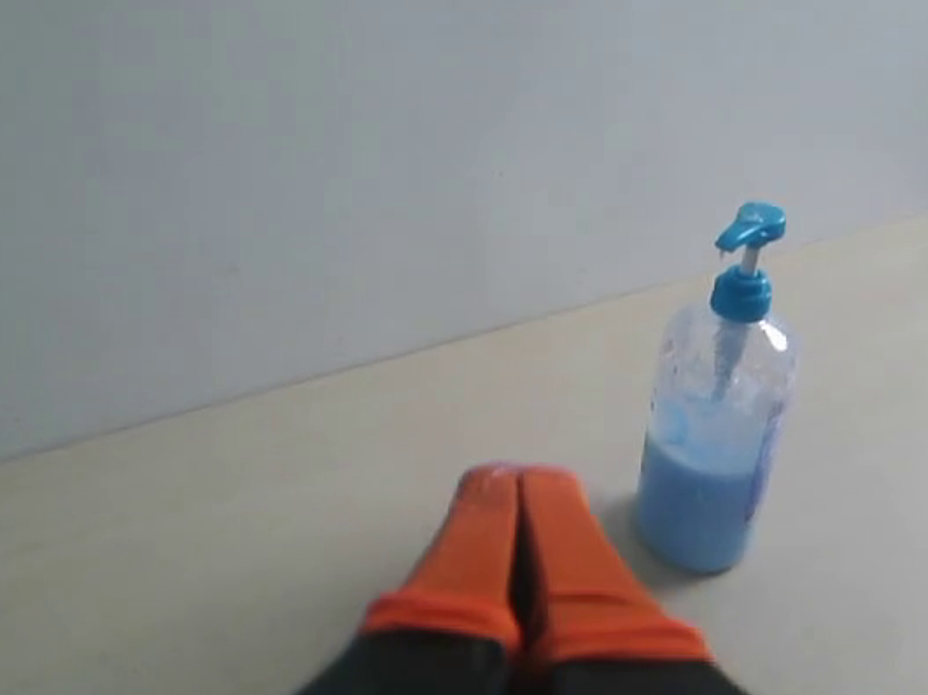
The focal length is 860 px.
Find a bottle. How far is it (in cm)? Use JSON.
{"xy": [727, 359], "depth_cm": 51.8}
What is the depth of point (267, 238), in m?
0.672
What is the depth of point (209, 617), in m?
0.556
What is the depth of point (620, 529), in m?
0.625
